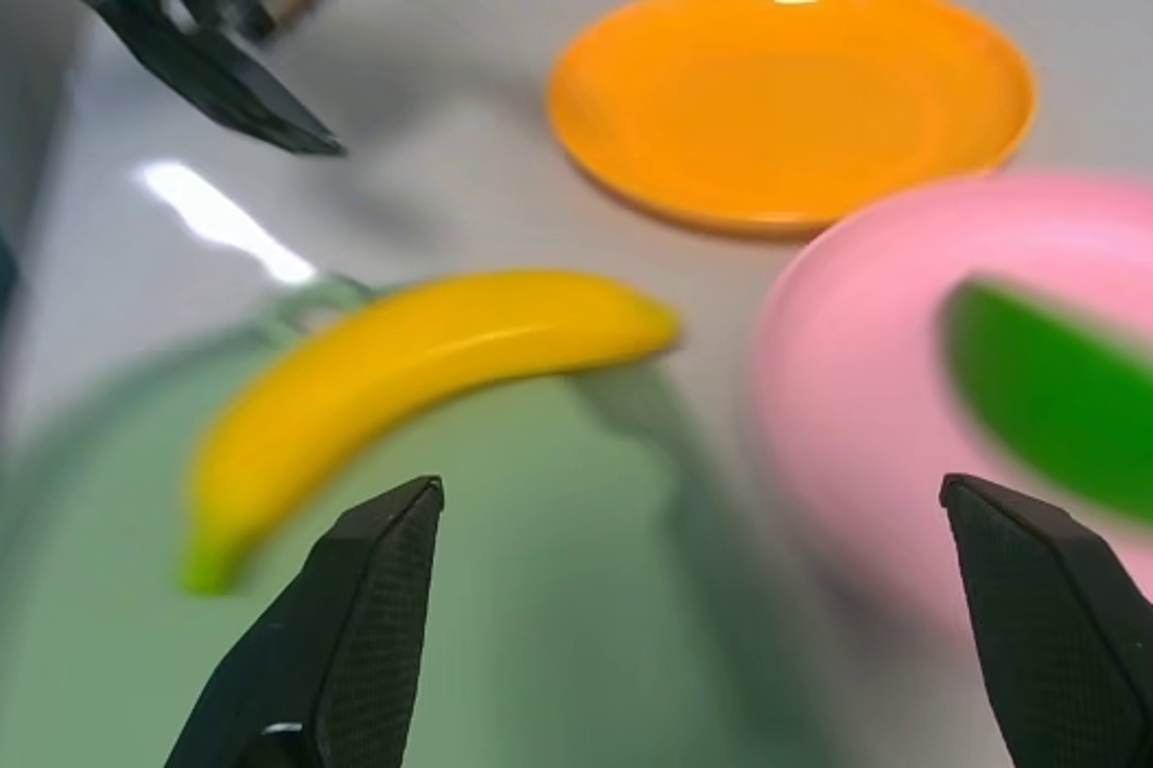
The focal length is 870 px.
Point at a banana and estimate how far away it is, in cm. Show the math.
Position in the image: (438, 340)
Opposite edges: (190, 508), (605, 278)
Apparent size = sqrt((605 - 190)**2 + (508 - 278)**2) = 474 px
Real size ~ 13.9 cm
Depth = focal length * real size / apparent size = 870 * 13.9 / 474 = 25.5 cm
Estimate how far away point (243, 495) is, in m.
0.24
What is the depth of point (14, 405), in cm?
28.9
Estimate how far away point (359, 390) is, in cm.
25.4
